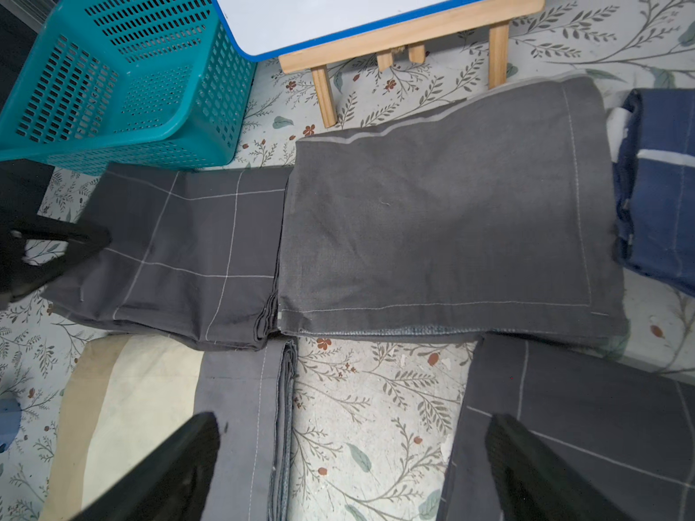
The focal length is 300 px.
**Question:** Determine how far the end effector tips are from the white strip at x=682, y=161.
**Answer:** about 29.8 cm

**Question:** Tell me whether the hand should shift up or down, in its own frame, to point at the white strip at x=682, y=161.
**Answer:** up

